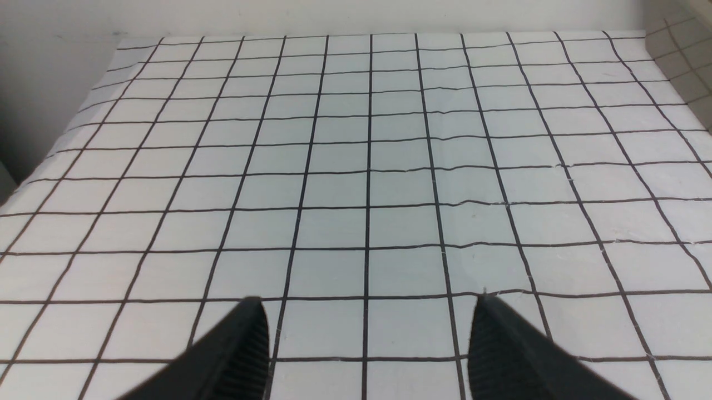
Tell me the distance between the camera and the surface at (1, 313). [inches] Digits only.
10.8
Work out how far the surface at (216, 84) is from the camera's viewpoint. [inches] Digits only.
18.1
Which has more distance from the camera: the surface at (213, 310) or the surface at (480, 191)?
surface at (480, 191)
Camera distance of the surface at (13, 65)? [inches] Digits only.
22.4
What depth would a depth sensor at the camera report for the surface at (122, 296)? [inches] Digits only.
11.1
